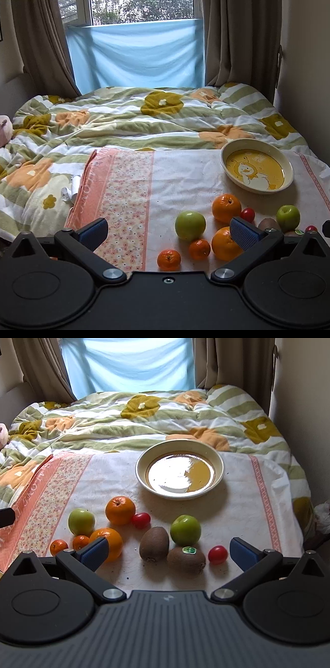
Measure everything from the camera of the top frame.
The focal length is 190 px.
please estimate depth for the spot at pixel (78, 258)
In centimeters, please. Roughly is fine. ~7 centimeters
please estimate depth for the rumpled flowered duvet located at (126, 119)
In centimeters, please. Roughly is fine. ~105 centimeters
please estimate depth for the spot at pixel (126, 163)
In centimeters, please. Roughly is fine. ~50 centimeters
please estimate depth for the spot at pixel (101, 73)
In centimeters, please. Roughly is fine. ~148 centimeters
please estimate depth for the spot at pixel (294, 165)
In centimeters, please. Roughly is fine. ~46 centimeters
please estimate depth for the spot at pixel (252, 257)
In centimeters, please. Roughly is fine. ~7 centimeters
